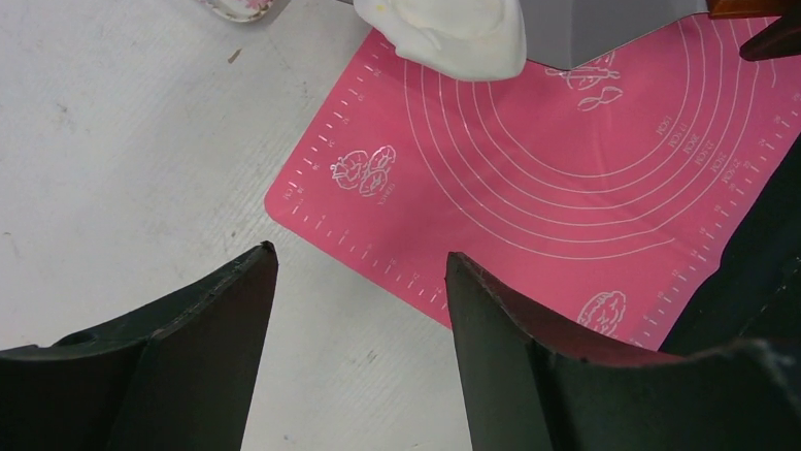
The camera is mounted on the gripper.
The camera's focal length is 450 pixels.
Query: How far past the fingertips, in the pointing direction, is the spatula? Answer in cm. No need to be exact.
Result: 15 cm
Query: The spatula — left of the gripper or not? (yes/no)
Result: no
